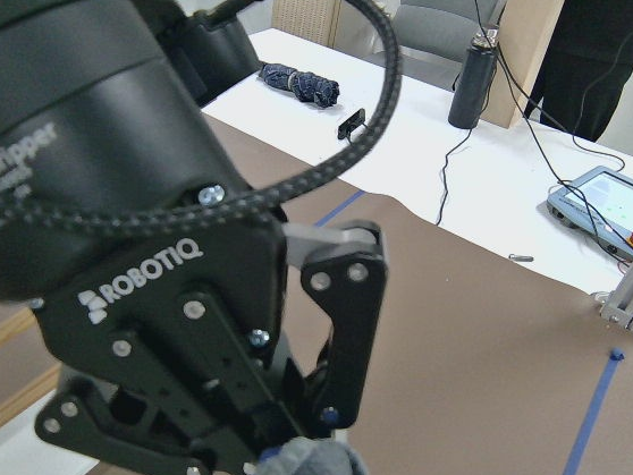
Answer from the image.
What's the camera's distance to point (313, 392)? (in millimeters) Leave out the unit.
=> 165
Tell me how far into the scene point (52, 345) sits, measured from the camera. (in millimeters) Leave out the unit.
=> 143
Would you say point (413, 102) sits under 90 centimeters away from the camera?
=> no
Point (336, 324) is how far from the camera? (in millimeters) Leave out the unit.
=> 150
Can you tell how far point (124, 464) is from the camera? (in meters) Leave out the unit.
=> 0.164
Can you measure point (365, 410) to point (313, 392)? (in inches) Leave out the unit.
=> 14.9
